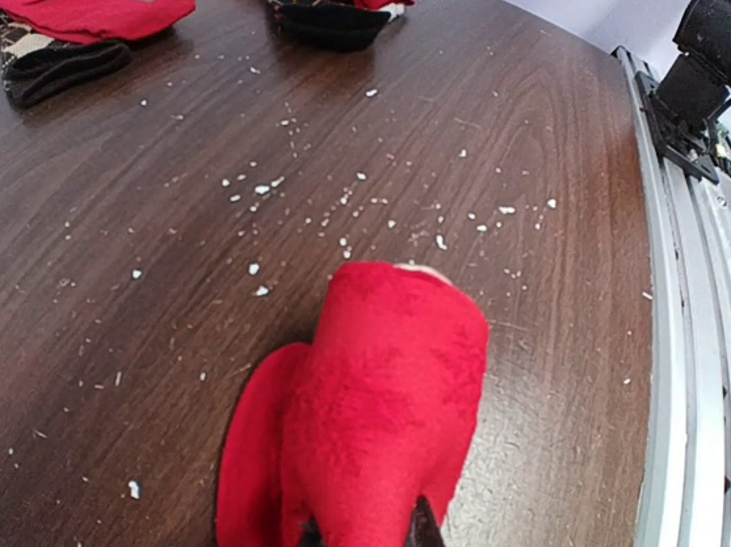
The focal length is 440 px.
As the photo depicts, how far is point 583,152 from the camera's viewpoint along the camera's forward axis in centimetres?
25.9

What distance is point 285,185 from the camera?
17.8 centimetres

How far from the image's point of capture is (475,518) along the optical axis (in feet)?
0.375

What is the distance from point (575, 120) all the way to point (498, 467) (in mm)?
264

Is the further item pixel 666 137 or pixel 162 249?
pixel 666 137

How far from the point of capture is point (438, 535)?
72 mm

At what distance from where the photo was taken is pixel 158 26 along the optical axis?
21.8 centimetres

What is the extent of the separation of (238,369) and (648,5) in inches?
25.92

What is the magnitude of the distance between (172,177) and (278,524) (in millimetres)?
138

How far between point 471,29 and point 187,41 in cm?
24.7

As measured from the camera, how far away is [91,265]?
13.6 cm

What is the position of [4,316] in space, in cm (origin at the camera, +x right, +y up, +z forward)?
(-12.3, -1.4, 11.6)

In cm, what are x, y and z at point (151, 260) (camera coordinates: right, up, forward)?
(-7.5, 0.5, 14.3)

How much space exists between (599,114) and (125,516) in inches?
15.19

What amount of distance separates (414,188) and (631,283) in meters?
0.119

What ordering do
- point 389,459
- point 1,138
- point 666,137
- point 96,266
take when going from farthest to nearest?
point 666,137, point 1,138, point 96,266, point 389,459

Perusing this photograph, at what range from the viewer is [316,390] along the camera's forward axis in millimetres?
89

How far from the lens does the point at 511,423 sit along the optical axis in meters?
0.136

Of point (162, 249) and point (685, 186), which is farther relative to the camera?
point (685, 186)

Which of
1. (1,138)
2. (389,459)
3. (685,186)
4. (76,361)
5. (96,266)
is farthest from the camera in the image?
(685,186)

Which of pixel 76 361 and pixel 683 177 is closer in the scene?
pixel 76 361

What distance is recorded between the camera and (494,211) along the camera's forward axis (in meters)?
0.198

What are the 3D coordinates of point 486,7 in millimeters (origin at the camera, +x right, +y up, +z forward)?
(133, 297, 419)
